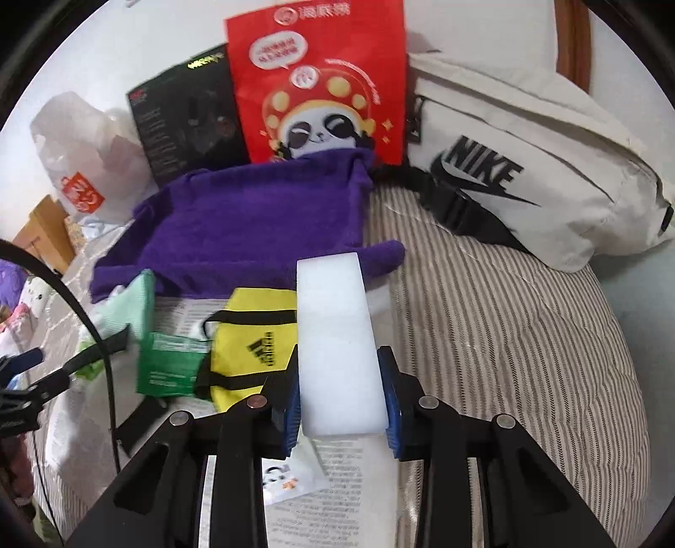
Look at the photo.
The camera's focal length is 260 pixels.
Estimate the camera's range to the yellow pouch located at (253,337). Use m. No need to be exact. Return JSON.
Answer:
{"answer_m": 0.17}
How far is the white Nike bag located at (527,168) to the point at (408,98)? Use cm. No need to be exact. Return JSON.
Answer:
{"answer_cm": 17}
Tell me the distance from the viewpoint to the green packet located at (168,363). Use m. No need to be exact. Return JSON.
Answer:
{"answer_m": 0.17}
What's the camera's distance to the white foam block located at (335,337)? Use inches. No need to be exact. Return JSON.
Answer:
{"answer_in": 4}
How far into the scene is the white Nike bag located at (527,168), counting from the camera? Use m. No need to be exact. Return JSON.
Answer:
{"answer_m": 0.19}
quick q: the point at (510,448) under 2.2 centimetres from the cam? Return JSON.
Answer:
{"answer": false}
